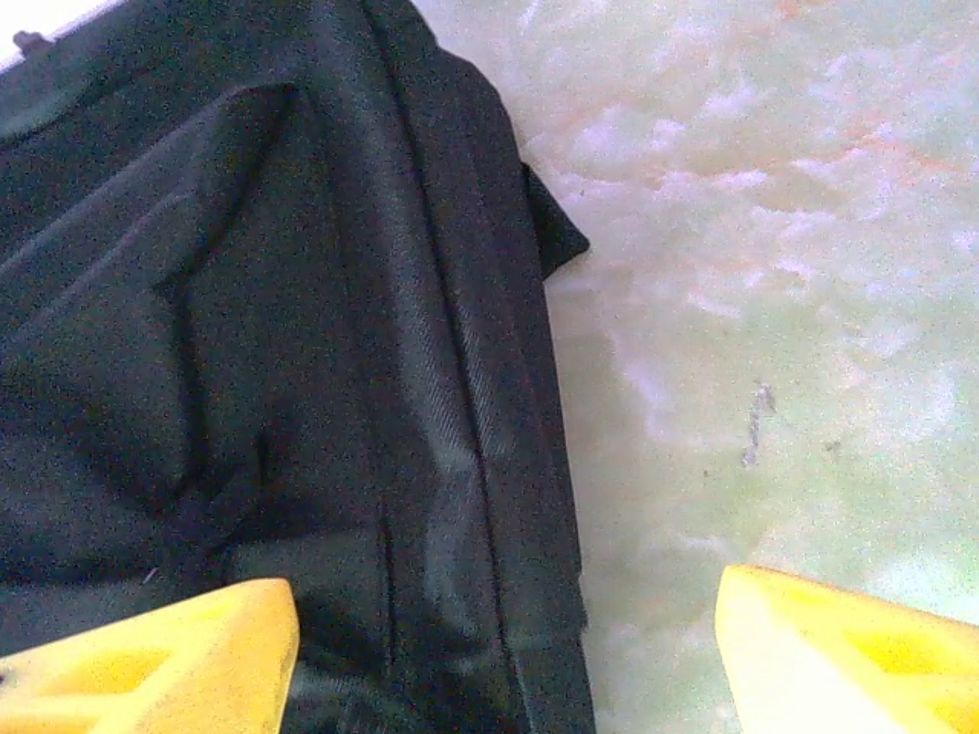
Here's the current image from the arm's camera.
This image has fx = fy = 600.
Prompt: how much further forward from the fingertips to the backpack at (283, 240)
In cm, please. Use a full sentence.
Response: The gripper's remaining advance to be level with the backpack at (283, 240) is 10.3 cm.

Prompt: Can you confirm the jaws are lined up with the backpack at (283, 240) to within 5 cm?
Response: no

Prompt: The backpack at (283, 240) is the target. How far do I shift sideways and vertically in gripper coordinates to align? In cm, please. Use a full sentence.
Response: The sideways and vertical offset from the gripper's axis to the backpack at (283, 240) is 6.3 cm left and 3.3 cm up.

